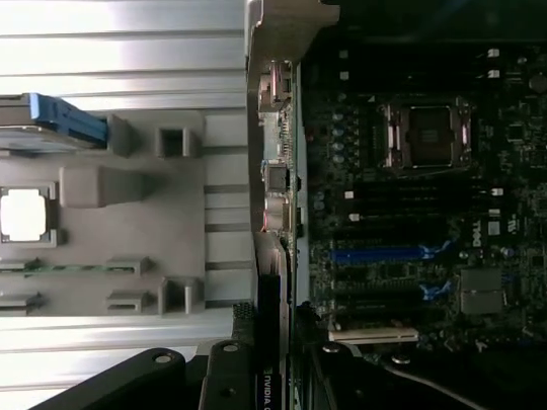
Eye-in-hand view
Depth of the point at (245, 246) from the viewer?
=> About 16.4 inches.
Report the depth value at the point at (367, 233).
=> About 15.9 inches.
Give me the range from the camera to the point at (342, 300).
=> About 16.0 inches.
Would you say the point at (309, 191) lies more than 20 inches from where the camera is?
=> No.
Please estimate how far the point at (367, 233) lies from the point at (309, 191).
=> About 2.8 inches.
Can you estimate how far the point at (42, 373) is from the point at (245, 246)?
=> About 9.9 inches.
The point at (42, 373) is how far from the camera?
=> About 16.1 inches.
